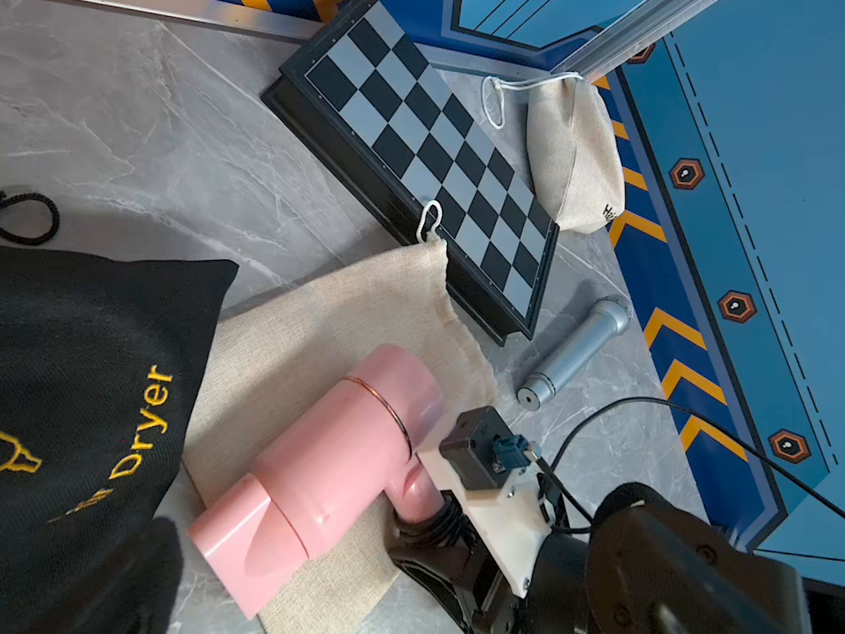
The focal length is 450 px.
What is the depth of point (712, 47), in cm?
63.8
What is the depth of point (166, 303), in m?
0.223
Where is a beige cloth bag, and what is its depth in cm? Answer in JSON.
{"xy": [284, 350], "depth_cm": 32.2}
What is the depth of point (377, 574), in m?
0.320
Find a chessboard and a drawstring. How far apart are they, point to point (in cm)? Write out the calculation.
Chessboard: at (374, 111), depth ≈ 38.9 cm
Drawstring: at (491, 85), depth ≈ 59.1 cm
Offset across the image ≈ 17.4 cm
Depth offset = 59.1 − 38.9 = 20.2 cm
Distance = √(offset across the image² + depth offset²) = √(17.4² + 20.2²) = 26.7 cm
